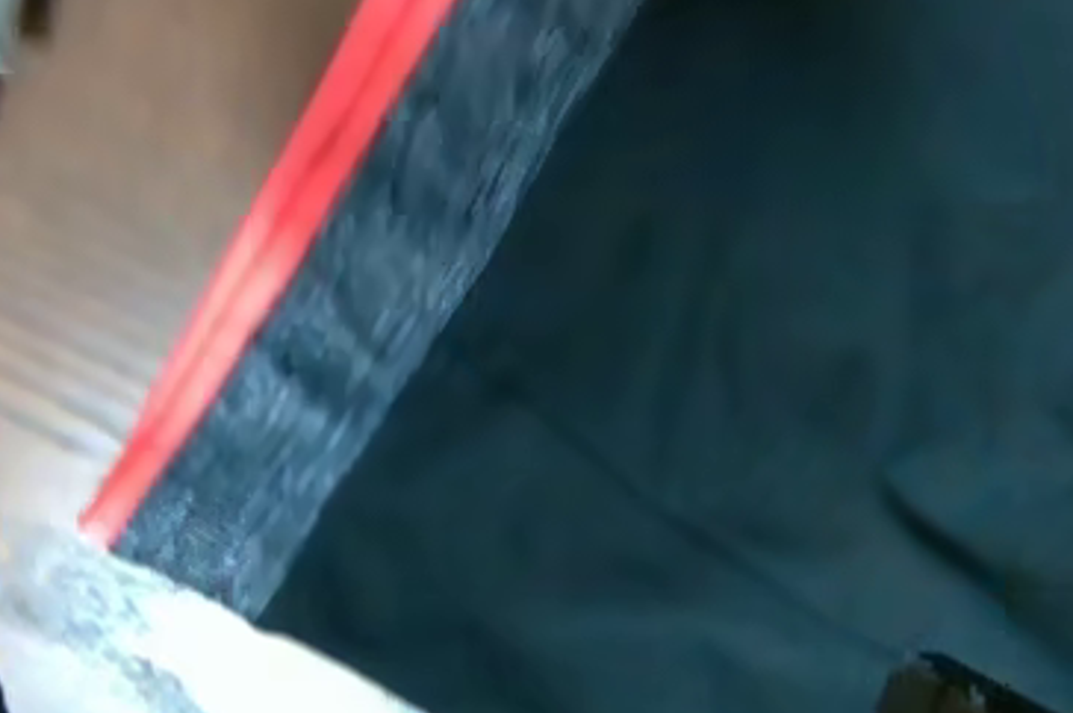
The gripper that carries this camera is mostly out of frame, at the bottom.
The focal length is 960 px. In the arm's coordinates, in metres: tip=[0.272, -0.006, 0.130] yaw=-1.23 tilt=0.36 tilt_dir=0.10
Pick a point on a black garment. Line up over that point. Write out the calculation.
Black garment: pixel (900, 378)
Spot straight below the gripper: (390, 448)
Gap right in the image ≈ 0.128 m
Gap up in the image ≈ 0.017 m
Image right, in the arm's axes = (cos(yaw), sin(yaw)) = (cos(-1.23), sin(-1.23)) = (0.334, -0.942)
Image up, in the arm's axes = (-sin(yaw), cos(yaw)) = (0.942, 0.334)
Move = gap right · image right + gap up · image up = 0.128 · (0.334, -0.942) + 0.017 · (0.942, 0.334) = (0.059, -0.115) m
Target = tip + move = (0.272, -0.006) + (0.059, -0.115) = (0.331, -0.121) m
Length of the move = √(0.059² + (-0.115)²) = 0.129 m
Lined up to begin with (within 0.02 m)? 0.129 ≥ 0.02, so no
